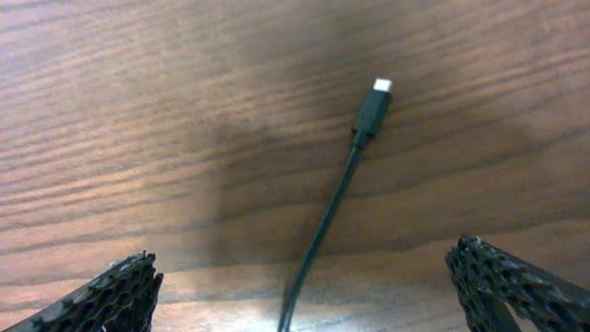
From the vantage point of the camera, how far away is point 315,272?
5.32 inches

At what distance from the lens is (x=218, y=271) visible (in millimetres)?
140

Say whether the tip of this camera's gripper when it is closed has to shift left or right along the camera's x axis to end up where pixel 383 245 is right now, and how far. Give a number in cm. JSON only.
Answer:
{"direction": "right", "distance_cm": 4.1}

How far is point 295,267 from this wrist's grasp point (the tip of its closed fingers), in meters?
0.04

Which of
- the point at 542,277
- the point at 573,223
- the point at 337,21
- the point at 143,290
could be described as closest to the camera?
the point at 542,277

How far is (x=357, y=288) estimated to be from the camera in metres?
0.13

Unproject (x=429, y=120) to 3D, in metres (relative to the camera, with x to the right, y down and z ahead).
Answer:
(0.066, -0.021, 0.144)

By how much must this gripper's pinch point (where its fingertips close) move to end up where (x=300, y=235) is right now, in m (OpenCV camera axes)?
(0.004, -0.002, 0.045)

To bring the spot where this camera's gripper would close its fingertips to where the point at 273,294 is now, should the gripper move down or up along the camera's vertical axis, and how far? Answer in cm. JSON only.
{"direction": "down", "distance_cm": 2.4}

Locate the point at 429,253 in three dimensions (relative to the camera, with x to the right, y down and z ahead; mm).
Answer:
(60, 39, 131)

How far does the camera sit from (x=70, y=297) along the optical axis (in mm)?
68

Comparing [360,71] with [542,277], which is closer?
[542,277]

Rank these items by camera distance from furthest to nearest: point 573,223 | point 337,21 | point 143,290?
point 337,21 > point 573,223 > point 143,290

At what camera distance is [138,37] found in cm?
17.4

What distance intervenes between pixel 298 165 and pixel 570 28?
149 mm

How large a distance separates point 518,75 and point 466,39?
0.03 metres

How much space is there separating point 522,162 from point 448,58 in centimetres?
6.0

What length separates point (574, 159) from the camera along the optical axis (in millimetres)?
132

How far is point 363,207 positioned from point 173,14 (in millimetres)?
154

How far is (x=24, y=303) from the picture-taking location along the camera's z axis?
0.484 feet

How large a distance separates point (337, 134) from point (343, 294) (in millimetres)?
74

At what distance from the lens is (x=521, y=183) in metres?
0.13

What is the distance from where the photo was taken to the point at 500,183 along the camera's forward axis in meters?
0.13

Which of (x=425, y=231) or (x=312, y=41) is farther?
(x=312, y=41)

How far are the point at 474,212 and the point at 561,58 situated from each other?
88 mm

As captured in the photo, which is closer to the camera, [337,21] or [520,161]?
[520,161]

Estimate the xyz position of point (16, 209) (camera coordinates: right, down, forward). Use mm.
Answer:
(-148, 24, 159)
